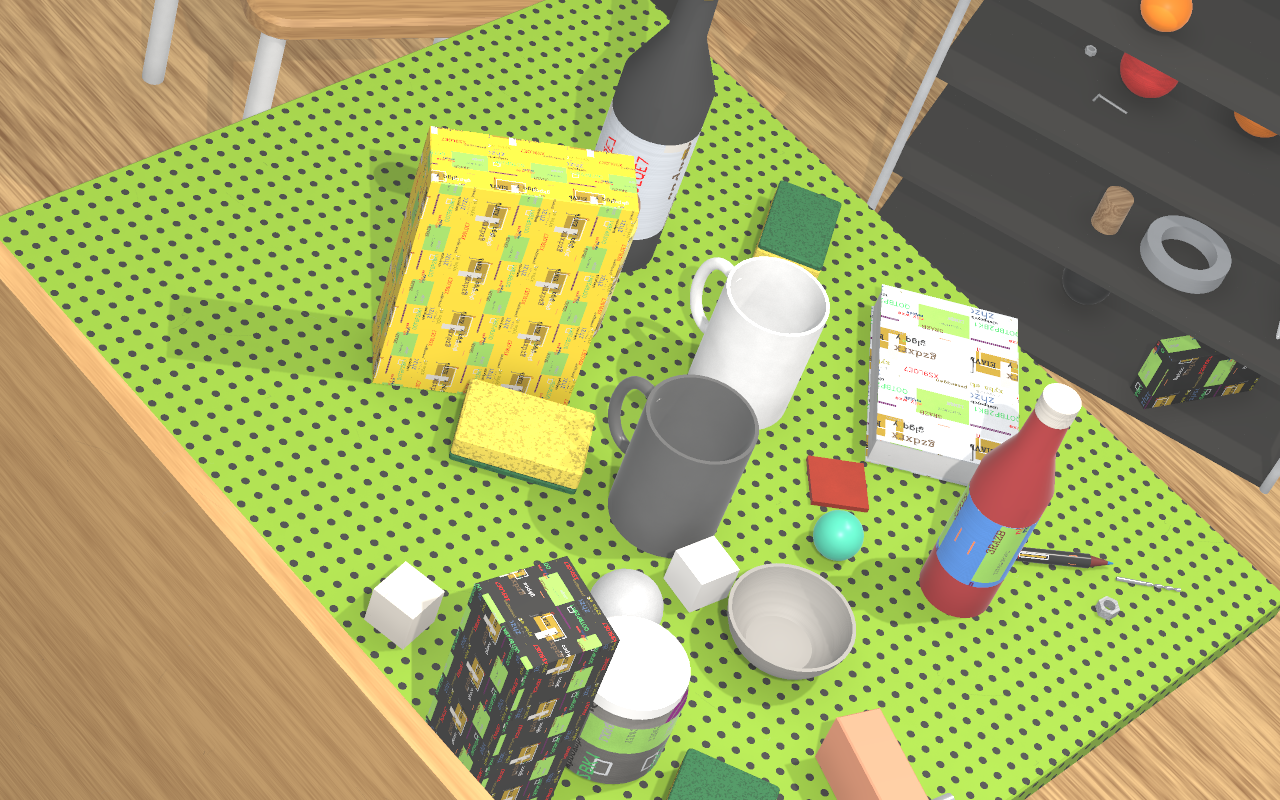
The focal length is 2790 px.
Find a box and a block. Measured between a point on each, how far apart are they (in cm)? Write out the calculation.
Box: pixel (502, 264), depth ~ 209.4 cm
Block: pixel (404, 605), depth ~ 200.4 cm
Offset across the image ~ 25.8 cm
Depth offset = 209.4 - 200.4 = 9.0 cm
Total distance = sqrt(offset across the image**2 + depth offset**2) = sqrt(25.8**2 + 9.0**2) = 27.3 cm
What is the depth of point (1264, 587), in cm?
229.5
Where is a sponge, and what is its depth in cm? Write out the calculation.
Position in the image: (798, 227)
Edges: (766, 218), (830, 239)
Apparent size = sqrt((830 - 766)**2 + (239 - 218)**2) = 67 px
Actual size ~ 5.8 cm
Depth = focal length * actual size / apparent size = 2790 * 5.8 / 67 = 241.5 cm
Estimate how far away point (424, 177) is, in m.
2.06
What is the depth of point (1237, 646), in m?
3.39
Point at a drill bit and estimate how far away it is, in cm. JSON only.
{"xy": [1146, 583], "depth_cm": 226.0}
